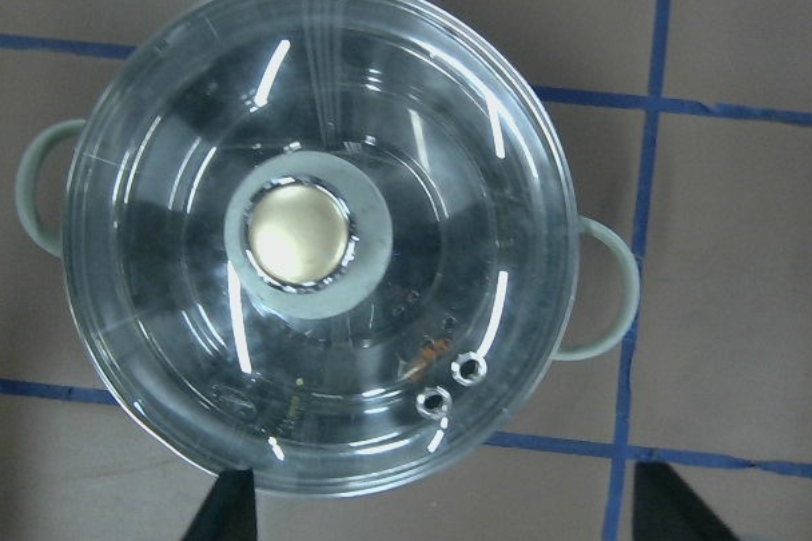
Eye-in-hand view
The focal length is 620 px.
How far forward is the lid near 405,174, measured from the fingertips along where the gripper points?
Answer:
19.7 centimetres along the approach axis.
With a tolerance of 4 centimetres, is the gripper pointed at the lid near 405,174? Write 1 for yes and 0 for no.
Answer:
0
